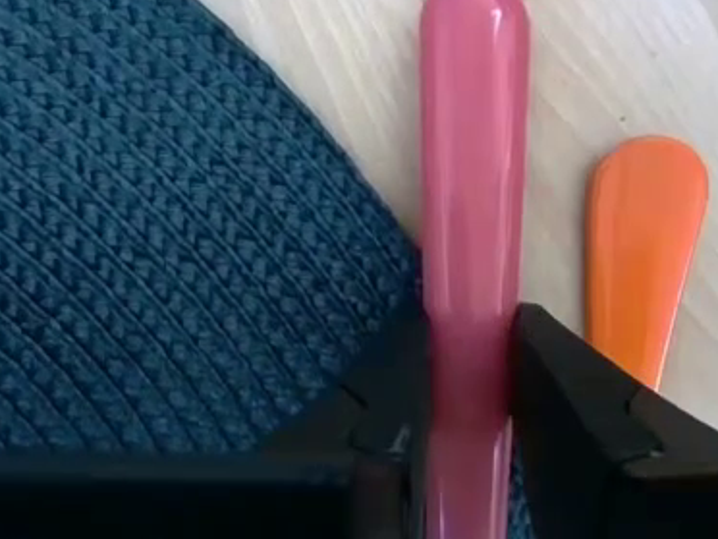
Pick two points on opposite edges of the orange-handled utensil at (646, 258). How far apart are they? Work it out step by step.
True span ≈ 1.8 cm
Opposite edges: (588, 243), (687, 270)
Apparent span = √((687 − 588)² + (270 − 243)²) = 103 px
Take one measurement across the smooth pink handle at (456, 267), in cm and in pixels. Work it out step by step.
True span ≈ 1.5 cm
Opposite edges: (423, 267), (518, 267)
Apparent span = 518 − 423 = 95 px
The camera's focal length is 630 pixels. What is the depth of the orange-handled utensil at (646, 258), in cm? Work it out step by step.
Depth = focal length × true span ÷ apparent span = 630 × 1.8 ÷ 103 = 11.0 cm
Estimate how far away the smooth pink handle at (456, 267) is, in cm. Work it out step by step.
Depth = focal length × true span ÷ apparent span = 630 × 1.5 ÷ 95 = 9.9 cm
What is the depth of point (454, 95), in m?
0.09
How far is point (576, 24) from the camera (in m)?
0.12
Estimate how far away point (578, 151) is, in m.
0.12
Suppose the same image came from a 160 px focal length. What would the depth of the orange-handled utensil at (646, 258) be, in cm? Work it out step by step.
Depth = focal length × true span ÷ apparent span = 160 × 1.8 ÷ 103 = 2.8 cm
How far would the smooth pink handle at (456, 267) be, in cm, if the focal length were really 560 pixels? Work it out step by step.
Depth = focal length × true span ÷ apparent span = 560 × 1.5 ÷ 95 = 8.8 cm
